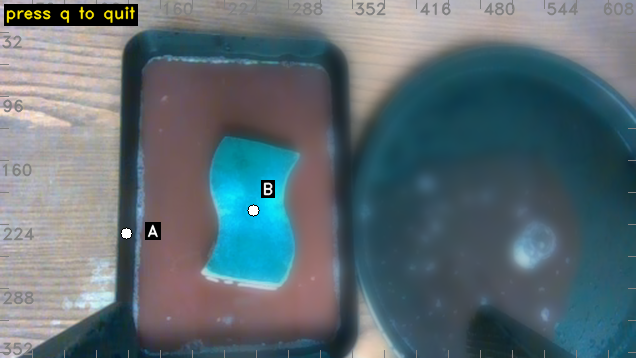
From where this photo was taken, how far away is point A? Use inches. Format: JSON {"estimate_in": 12.8}
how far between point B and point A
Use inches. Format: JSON {"estimate_in": 4.1}
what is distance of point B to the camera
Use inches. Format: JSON {"estimate_in": 13.2}
